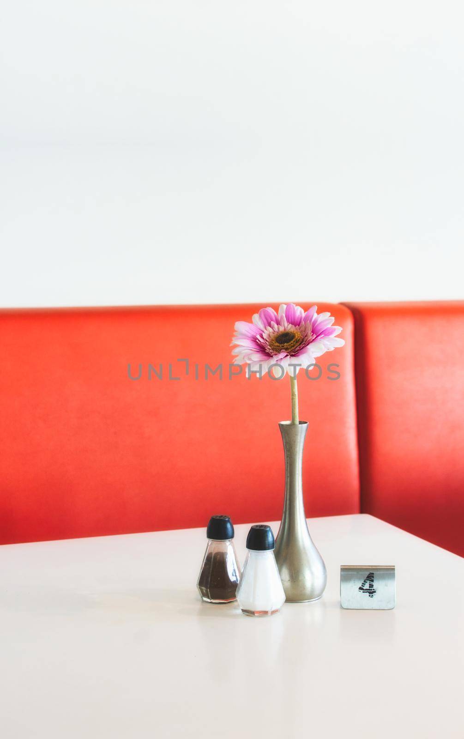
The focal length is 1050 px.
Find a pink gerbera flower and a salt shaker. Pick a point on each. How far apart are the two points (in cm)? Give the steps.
Pink gerbera flower: at (285, 338), depth: about 107.7 cm
Salt shaker: at (260, 575), depth: about 103.3 cm
Difference across the image: about 23.6 cm
Depth difference = 107.7 - 103.3 = 4.4 cm
Distance = sqrt(difference across the image^2 + depth difference^2) = sqrt(23.6^2 + 4.4^2) = 24.0 cm
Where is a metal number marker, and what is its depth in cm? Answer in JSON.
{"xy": [368, 587], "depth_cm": 105.4}
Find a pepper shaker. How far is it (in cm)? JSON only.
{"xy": [219, 563], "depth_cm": 107.9}
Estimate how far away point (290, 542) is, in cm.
108.1
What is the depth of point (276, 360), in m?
1.06
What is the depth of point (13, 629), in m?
1.03
